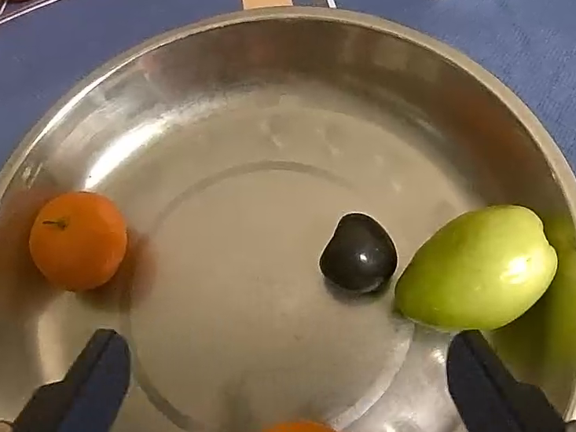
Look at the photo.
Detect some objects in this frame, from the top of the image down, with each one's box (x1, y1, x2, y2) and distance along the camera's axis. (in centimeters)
- green pear: [394, 205, 557, 331]; 13.3 cm
- black plum: [319, 213, 398, 295]; 15.7 cm

